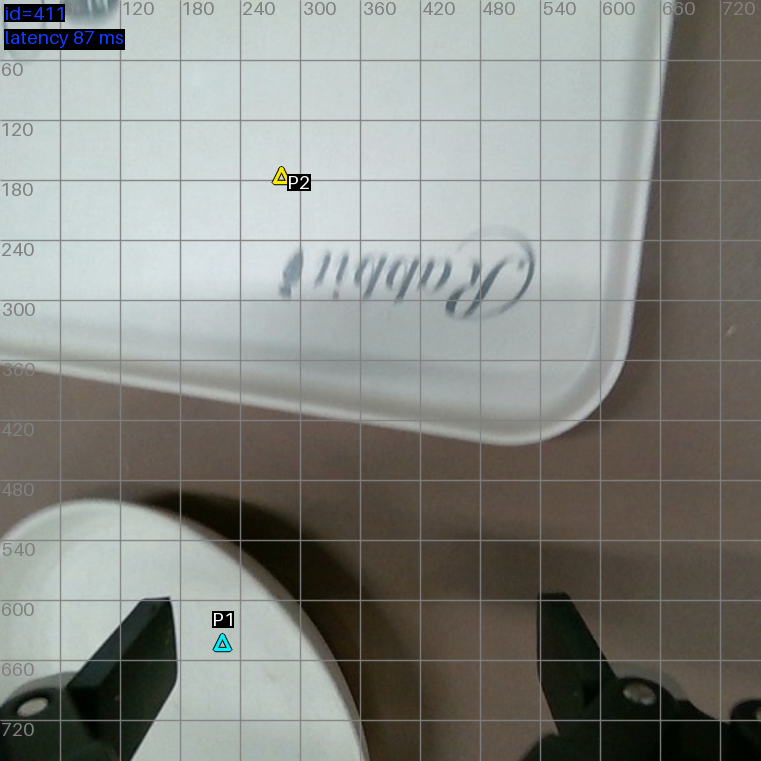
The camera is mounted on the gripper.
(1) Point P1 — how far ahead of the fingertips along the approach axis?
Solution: 2.8 inches.
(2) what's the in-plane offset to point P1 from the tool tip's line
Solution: Left by 2.3 inches; down by 2.0 inches.
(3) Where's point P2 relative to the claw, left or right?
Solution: Left.
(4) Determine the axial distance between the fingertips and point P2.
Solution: 2.3 inches.
